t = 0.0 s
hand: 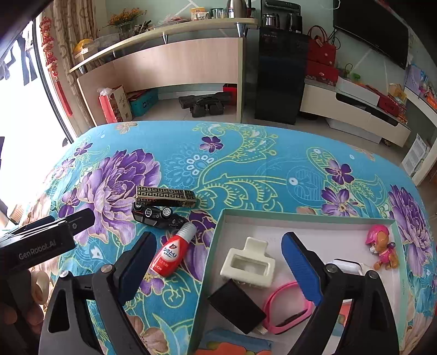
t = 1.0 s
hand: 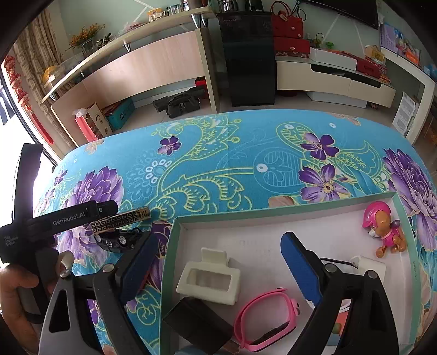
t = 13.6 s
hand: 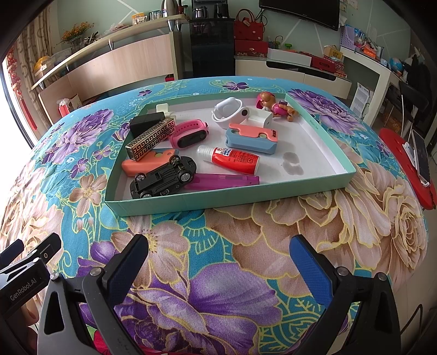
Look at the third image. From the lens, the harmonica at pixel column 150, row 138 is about 19.1 cm away.
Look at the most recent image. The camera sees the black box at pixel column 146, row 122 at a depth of 21.1 cm.
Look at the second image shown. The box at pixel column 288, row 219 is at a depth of 16.6 cm.
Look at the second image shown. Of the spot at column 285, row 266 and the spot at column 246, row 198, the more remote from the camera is the spot at column 246, row 198.
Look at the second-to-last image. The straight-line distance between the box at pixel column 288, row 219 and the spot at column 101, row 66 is 191.1 cm.
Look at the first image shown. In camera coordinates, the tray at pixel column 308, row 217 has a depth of 17.9 cm.
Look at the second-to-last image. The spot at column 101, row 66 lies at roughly 100.1 cm from the camera.
